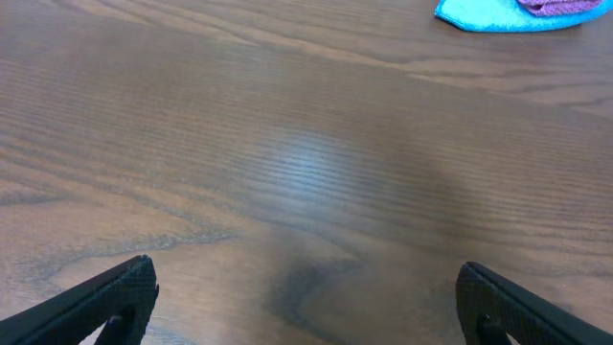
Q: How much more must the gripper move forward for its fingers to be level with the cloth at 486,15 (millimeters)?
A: The cloth at 486,15: 294 millimeters.
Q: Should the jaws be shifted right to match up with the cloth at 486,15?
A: yes
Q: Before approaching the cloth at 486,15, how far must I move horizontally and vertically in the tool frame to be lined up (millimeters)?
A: Move the gripper 191 millimeters right and 85 millimeters up.
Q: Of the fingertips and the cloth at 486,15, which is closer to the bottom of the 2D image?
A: The fingertips are nearer the bottom of the 2D image than the cloth at 486,15.
